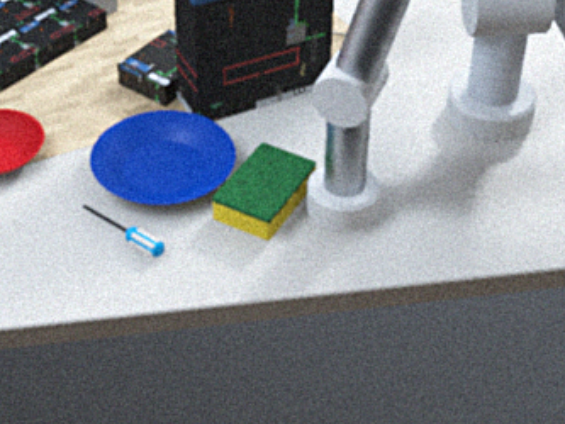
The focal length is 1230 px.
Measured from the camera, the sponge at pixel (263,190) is 123 cm away.
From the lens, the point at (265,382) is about 206 cm away.
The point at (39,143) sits 129 cm from the camera.
